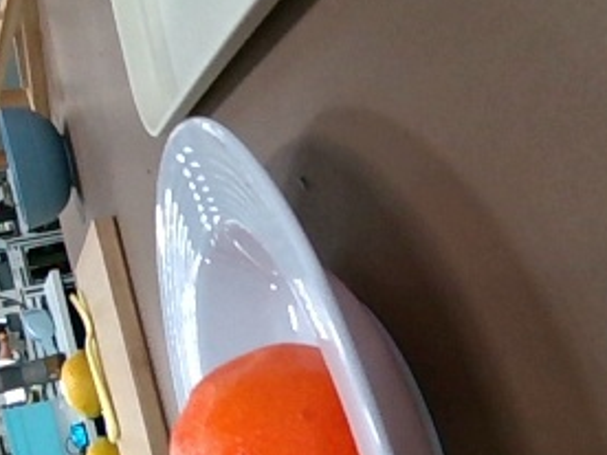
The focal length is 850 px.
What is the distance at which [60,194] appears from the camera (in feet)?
3.14

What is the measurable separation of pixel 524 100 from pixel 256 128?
167 millimetres

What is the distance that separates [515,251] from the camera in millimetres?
162

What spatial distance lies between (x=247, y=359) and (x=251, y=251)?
1.96 inches

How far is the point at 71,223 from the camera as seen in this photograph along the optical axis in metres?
1.08

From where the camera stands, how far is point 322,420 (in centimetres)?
19.8

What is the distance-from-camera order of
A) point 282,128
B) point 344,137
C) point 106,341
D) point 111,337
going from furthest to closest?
point 106,341 > point 111,337 > point 282,128 > point 344,137

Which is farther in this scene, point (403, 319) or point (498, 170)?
point (403, 319)

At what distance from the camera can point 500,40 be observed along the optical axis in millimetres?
155

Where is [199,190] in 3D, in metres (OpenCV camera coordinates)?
(-0.030, -0.011, 0.265)

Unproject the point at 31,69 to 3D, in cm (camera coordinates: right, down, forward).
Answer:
(-29.9, -17.6, 101.7)

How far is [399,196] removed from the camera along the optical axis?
0.678ft

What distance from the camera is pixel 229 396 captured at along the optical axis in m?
0.21

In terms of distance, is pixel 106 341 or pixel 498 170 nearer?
pixel 498 170

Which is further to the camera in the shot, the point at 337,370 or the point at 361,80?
the point at 361,80

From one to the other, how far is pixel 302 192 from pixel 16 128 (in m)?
0.73

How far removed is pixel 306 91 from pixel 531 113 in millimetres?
112

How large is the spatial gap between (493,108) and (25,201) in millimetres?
838

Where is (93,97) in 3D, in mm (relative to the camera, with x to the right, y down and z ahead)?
(-156, -98, 683)

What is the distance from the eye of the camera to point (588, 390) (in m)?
0.15

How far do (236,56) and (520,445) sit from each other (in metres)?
0.19

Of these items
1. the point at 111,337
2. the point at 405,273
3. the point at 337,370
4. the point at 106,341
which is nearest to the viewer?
the point at 337,370

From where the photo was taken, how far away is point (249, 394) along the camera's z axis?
208 millimetres
